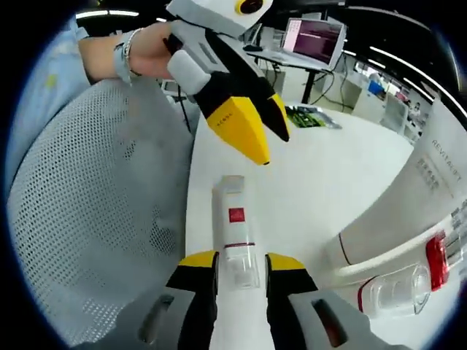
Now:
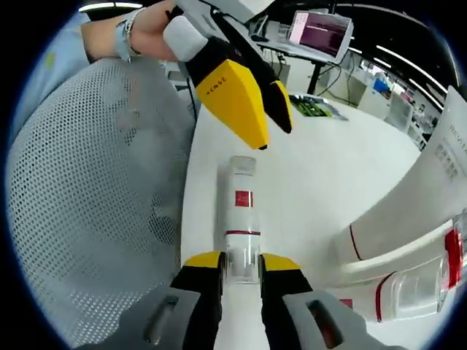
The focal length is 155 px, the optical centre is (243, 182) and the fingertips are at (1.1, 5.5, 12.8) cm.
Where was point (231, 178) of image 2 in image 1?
[224, 197]
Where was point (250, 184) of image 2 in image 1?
[242, 200]
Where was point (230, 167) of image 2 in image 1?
[223, 186]
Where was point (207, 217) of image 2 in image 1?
[207, 229]
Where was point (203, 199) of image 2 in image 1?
[203, 211]
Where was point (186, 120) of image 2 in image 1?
[185, 138]
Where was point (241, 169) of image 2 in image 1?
[233, 188]
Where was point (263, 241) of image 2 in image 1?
[258, 250]
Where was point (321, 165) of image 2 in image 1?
[314, 175]
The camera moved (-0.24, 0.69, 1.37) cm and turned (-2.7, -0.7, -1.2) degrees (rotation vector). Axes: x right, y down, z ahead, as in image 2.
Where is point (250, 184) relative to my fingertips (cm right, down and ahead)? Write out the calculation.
Same point in image 1: (242, 200)
Lens distortion: small
Corrected for the turn = (242, 200) rotated by (2.7, 0.7, 1.2) degrees = (244, 193)
Parallax in y = 193 - 184 = 9 px, too small to triangulate
Depth ~ 13.7 cm
Right of the camera = (x - centre x) * depth / focal length = (250 - 243) * 13.7 / 155 = 0.6 cm
Down from the camera = (y - centre y) * depth / focal length = (184 - 182) * 13.7 / 155 = 0.2 cm
Offset = (right, down, depth) - fingertips = (0.6, 0.2, 13.7) - (1.1, 5.5, 12.8) = (-0.5, -5.3, 0.9) cm
Would closing now pinch that exact spot? no
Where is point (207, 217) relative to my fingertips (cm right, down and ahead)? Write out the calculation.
Same point in image 1: (207, 229)
Lens distortion: small
Corrected for the turn = (207, 229) rotated by (2.7, 0.7, 1.2) degrees = (209, 220)
Parallax in y = 220 - 217 = 3 px, too small to triangulate
Depth ~ 14.6 cm
Right of the camera ~ -3.5 cm
Down from the camera ~ 3.4 cm
Offset = (right, down, depth) - fingertips = (-3.5, 3.4, 14.6) - (1.1, 5.5, 12.8) = (-4.6, -2.1, 1.8) cm
Would closing now pinch that exact spot? no
